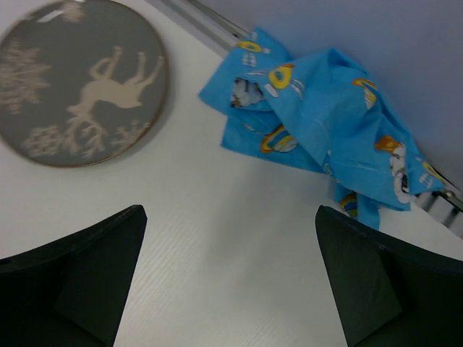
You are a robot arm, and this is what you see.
(1) Tell me how much farther the gripper must advance to line up with the cloth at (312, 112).
a: 3 inches
b: 1 inch
c: 5 inches
Solution: c
(2) aim check on the cloth, tolerance 1.4 inches
a: Yes
b: No
Solution: b
(3) Quick one: is the grey plate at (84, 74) leftward of the tool tip?
a: No
b: Yes
Solution: b
(4) In gripper-forward terms, how far away is the grey plate from the tips?
a: 20 inches
b: 13 inches
c: 9 inches
Solution: c
